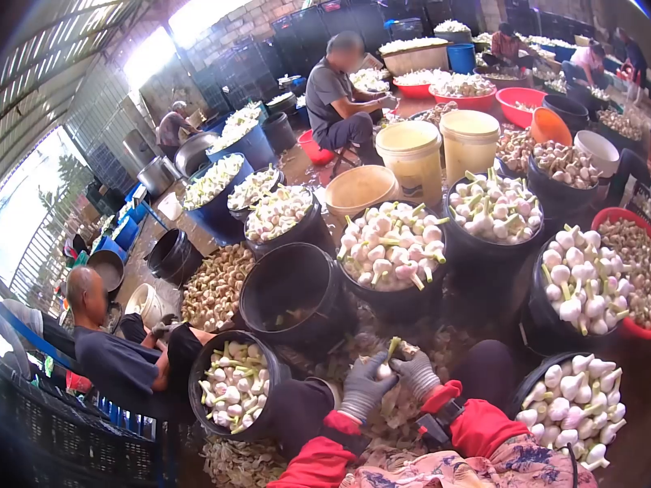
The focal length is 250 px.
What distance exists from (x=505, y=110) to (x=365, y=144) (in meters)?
1.41

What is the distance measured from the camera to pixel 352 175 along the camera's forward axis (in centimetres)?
120.9

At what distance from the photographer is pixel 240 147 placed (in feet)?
6.90

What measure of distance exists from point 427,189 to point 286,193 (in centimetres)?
71.6

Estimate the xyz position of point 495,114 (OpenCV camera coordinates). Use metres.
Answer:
(1.745, -1.391, 1.941)

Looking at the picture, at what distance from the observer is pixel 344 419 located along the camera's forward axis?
0.36m

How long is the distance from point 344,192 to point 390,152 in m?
0.30

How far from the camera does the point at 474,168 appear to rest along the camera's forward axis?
44.20 inches

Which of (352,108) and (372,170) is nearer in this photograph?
(372,170)

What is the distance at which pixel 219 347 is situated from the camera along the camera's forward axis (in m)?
0.80

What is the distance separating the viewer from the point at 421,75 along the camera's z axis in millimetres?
2441

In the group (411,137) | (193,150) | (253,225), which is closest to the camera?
(253,225)

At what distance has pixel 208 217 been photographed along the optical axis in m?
1.65

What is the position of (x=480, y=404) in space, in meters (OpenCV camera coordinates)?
(0.266, 0.280, 0.312)

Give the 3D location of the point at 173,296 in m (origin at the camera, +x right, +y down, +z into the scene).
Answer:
(-1.299, 0.430, 1.840)

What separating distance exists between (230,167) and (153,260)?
0.89 meters

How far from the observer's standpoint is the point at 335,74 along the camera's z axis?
4.216 feet

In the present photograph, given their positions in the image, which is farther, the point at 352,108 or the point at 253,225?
the point at 352,108

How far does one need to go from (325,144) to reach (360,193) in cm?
57.5

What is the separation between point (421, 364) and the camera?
0.41 metres

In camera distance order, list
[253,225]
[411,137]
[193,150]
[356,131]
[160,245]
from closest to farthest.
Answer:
1. [253,225]
2. [411,137]
3. [356,131]
4. [160,245]
5. [193,150]

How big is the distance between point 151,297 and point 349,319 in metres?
1.24

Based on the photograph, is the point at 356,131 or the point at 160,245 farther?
the point at 160,245
